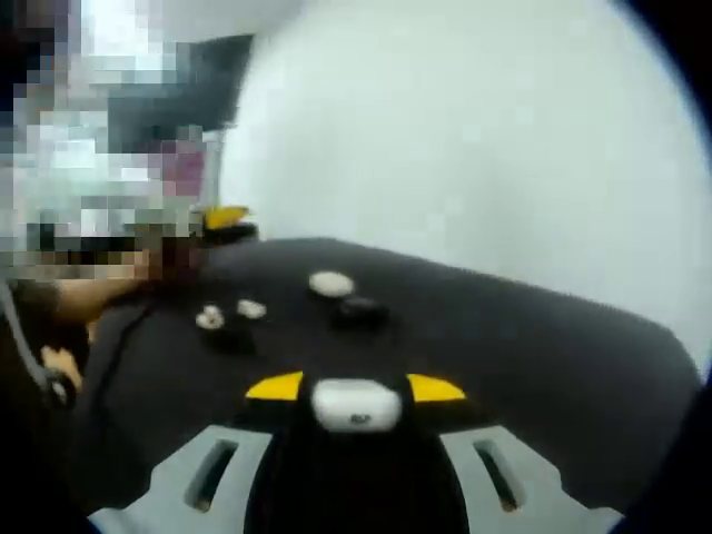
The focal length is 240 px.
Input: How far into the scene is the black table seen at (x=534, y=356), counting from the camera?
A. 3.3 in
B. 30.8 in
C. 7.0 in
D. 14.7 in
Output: C
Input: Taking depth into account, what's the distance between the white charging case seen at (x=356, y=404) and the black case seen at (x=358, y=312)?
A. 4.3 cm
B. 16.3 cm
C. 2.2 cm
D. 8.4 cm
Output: B
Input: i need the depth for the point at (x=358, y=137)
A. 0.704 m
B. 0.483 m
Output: A
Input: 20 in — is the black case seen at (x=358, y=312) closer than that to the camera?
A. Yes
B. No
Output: A
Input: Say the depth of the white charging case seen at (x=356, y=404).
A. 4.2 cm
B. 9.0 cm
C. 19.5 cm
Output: B
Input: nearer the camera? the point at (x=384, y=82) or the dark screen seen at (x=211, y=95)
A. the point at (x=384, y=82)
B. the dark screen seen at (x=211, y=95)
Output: B
